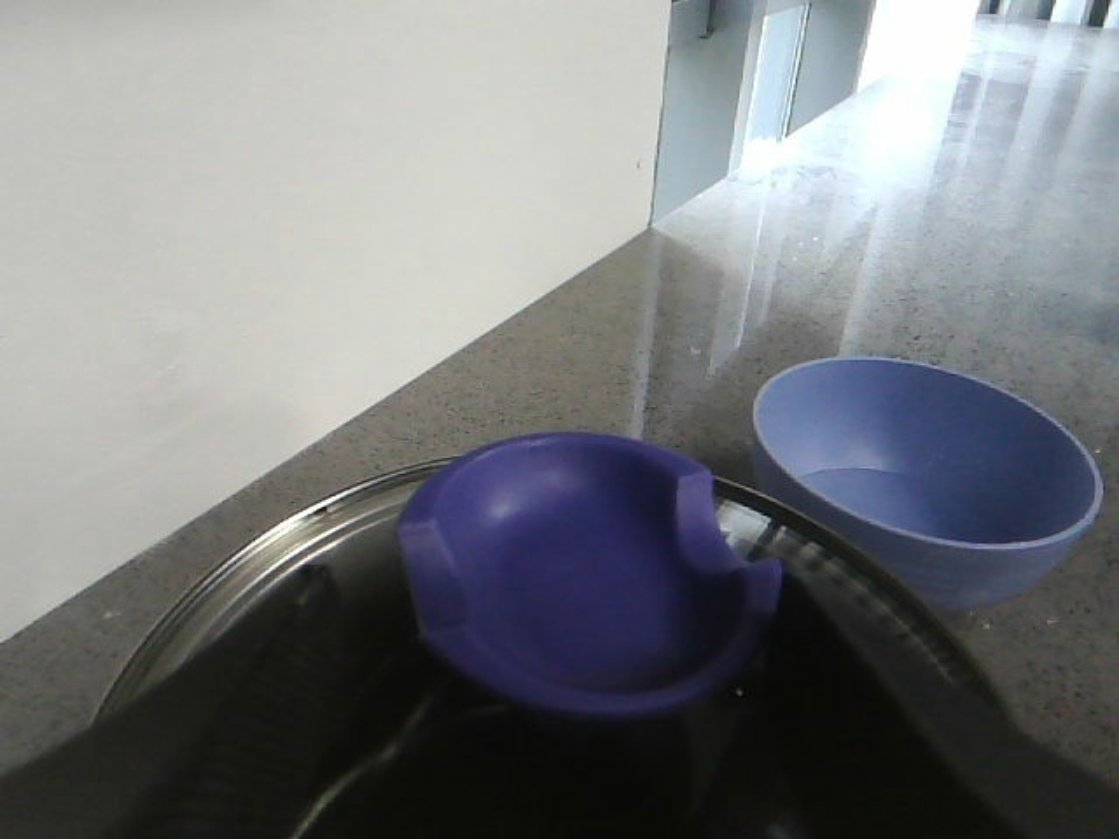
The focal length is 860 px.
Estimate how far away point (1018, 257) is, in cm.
76.1
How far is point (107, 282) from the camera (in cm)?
33.7
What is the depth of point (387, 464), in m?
0.45
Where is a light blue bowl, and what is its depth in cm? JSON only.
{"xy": [927, 464], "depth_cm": 45.1}
